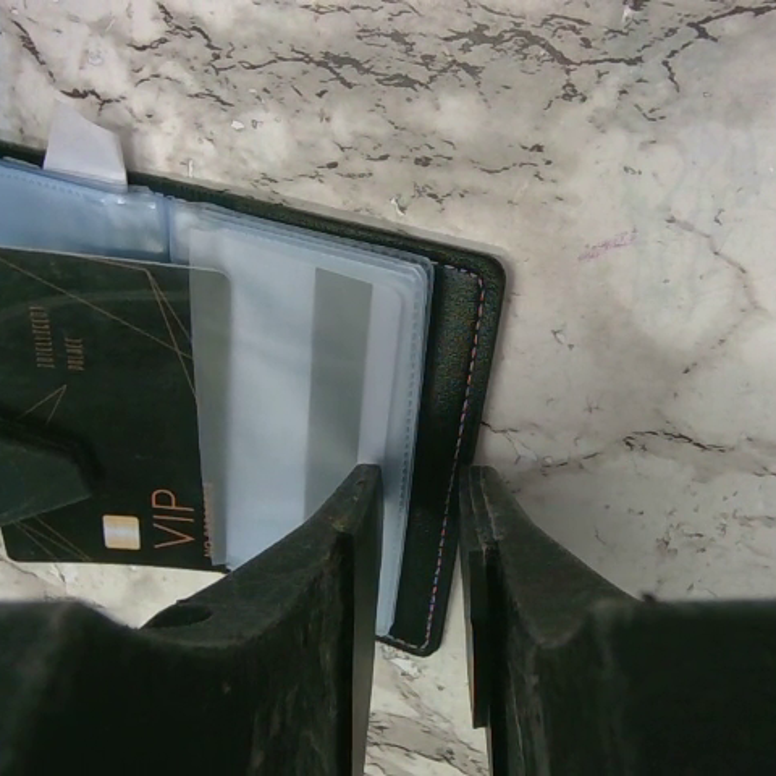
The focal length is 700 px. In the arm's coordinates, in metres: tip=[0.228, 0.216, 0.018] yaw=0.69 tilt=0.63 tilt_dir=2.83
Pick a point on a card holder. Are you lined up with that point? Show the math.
Card holder: pixel (466, 364)
Going straight down, the gripper lands at: (427, 475)
Offset right in the picture: about 0.009 m
Offset up in the picture: about 0.026 m
Picture right, in the arm's axes = (cos(yaw), sin(yaw)) = (cos(0.69), sin(0.69)) = (0.771, 0.637)
Picture up, in the arm's axes = (-sin(yaw), cos(yaw)) = (-0.637, 0.771)
Move = offset right * picture right + offset up * picture up = 0.009 * (0.771, 0.637) + 0.026 * (-0.637, 0.771) = (-0.010, 0.026) m
Target = tip + move = (0.228, 0.216) + (-0.010, 0.026) = (0.218, 0.242) m
Length of the move = sqrt((-0.010)^2 + 0.026^2) = 0.028 m
Lined up (within 0.02 m)? 0.028 >= 0.02, so no
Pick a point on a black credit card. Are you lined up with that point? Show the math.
Black credit card: pixel (89, 396)
Going straight down, the gripper lands at: (427, 475)
Offset right in the picture: about -0.077 m
Offset up in the picture: about 0.014 m
Picture right, in the arm's axes = (cos(yaw), sin(yaw)) = (cos(0.69), sin(0.69)) = (0.771, 0.637)
Picture up, in the arm's axes = (-sin(yaw), cos(yaw)) = (-0.637, 0.771)
Move = offset right * picture right + offset up * picture up = -0.077 * (0.771, 0.637) + 0.014 * (-0.637, 0.771) = (-0.068, -0.038) m
Target = tip + move = (0.228, 0.216) + (-0.068, -0.038) = (0.160, 0.178) m
Length of the move = sqrt((-0.068)^2 + (-0.038)^2) = 0.078 m
Lined up (within 0.02 m)? 0.078 >= 0.02, so no
